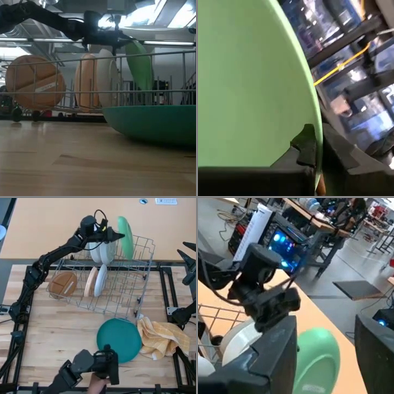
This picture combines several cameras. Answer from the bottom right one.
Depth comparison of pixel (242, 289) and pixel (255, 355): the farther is pixel (242, 289).
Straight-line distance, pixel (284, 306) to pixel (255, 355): 447 mm.
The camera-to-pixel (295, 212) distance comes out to 3254 mm.
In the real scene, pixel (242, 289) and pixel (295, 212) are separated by 2942 mm, point to point.
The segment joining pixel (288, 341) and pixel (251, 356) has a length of 17 mm.
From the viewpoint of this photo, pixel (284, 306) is 516 mm away.
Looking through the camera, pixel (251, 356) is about 69 mm away.
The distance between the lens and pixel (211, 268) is 514 mm.
